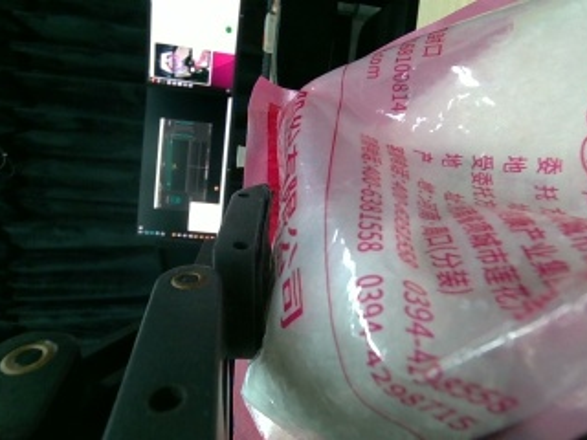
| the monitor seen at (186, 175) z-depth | 1.759 metres |
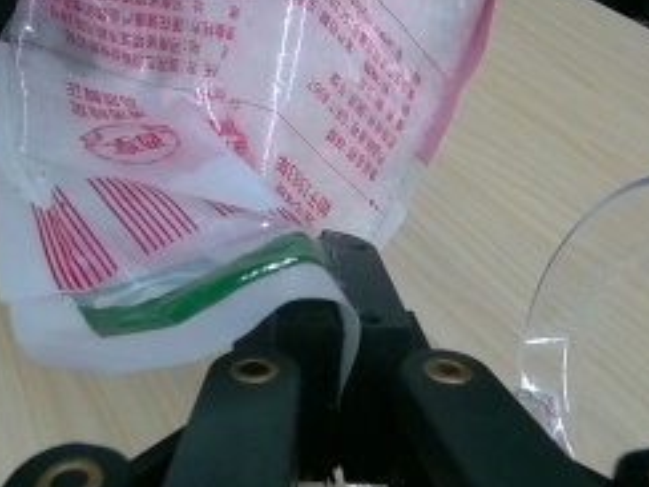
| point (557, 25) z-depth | 0.508 metres |
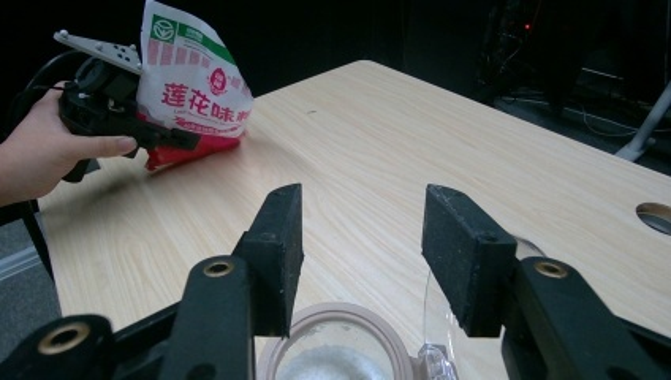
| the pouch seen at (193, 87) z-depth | 0.368 metres |
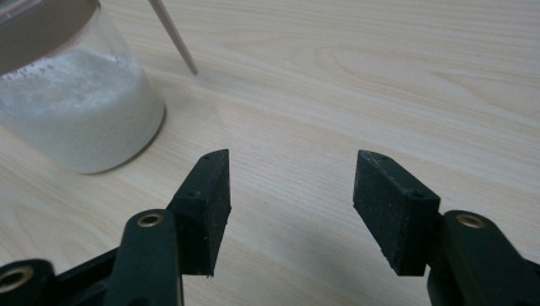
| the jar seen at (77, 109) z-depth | 0.133 metres |
